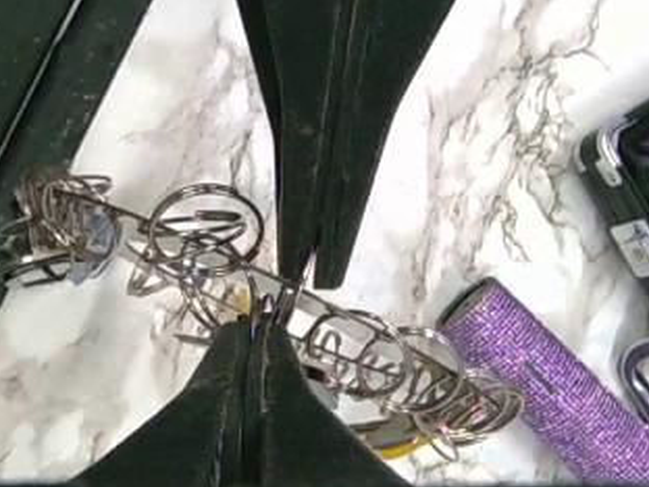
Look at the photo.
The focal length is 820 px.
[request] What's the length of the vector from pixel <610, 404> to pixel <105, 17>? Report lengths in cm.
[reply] 29.1 cm
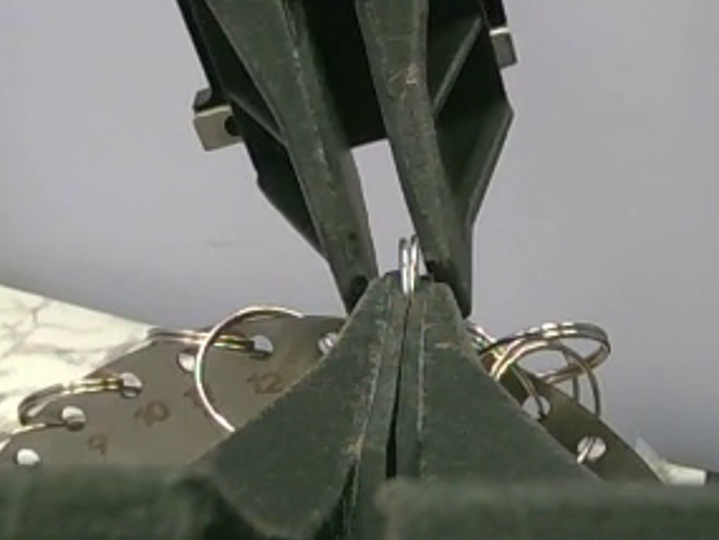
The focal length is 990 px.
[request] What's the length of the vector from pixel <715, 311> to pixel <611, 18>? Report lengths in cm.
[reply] 25.1 cm
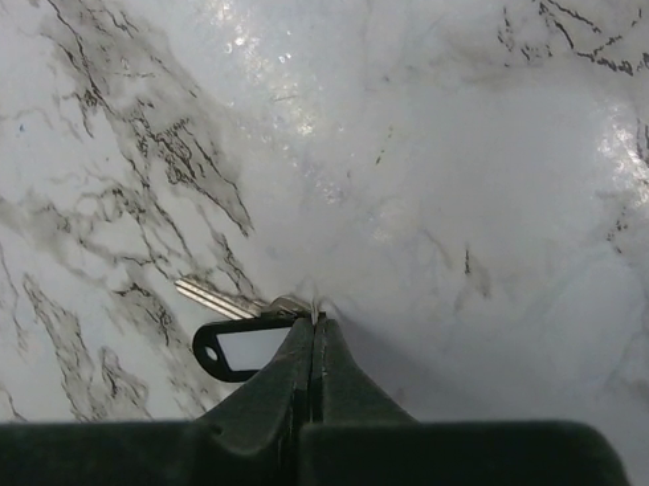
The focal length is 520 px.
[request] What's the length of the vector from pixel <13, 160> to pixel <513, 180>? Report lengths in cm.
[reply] 16.6 cm
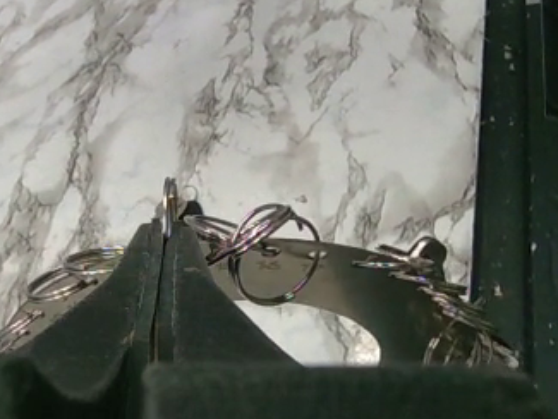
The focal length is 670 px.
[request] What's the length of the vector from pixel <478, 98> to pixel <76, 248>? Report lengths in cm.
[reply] 30.1 cm
